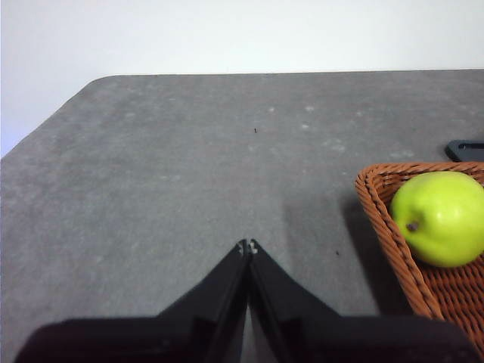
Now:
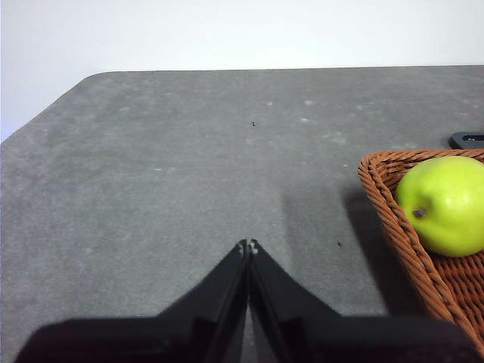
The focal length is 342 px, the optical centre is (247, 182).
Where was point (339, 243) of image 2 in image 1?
[337, 253]
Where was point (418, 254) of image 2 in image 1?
[410, 268]
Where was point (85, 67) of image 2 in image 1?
[90, 71]
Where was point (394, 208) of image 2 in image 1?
[388, 222]
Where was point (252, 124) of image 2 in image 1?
[255, 131]
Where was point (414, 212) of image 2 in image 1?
[407, 226]
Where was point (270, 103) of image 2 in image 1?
[271, 109]
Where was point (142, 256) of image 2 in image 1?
[150, 264]
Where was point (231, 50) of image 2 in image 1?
[234, 54]
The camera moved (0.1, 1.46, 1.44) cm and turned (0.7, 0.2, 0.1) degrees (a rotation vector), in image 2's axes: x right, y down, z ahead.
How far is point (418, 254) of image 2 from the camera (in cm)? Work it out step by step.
Same point in image 1: (410, 268)
Lens distortion: small
Corrected for the turn = (410, 268) rotated by (-0.7, -0.2, -0.1) degrees = (409, 272)
Shift in y = 272 - 254 = 18 px
Pixels from centre = 272 - 182 = 90 px
Depth = (focal length · move down - pixels from centre · move ahead) / shift = (342 · 1.46 - 90 · 1.44) / 18 = (499.32 - 129.6) / 18 = 369.72 / 18 = 20.5 cm
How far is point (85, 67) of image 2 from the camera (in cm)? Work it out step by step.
Same point in image 1: (90, 71)
Lens distortion: small
Corrected for the turn = (90, 71) rotated by (-0.7, -0.2, -0.1) degrees = (89, 76)
Shift in y = 76 - 67 = 9 px, too small to triangulate
Depth ≈ 72.5 cm
